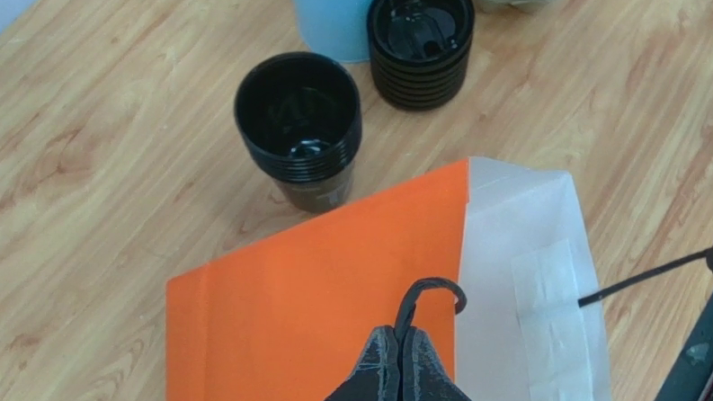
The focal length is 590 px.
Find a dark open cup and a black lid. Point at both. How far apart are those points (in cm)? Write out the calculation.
Dark open cup: pixel (298, 107), depth ≈ 47.4 cm
Black lid: pixel (420, 34), depth ≈ 49.2 cm
Gap in the image plane ≈ 12.0 cm
Depth gap = 49.2 − 47.4 = 1.8 cm
Straight-line distance = √(gap in the image plane² + depth gap²) = √(12.0² + 1.8²) = 12.1 cm
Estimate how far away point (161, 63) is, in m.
0.57
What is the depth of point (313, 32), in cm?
55.2
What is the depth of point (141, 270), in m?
0.51
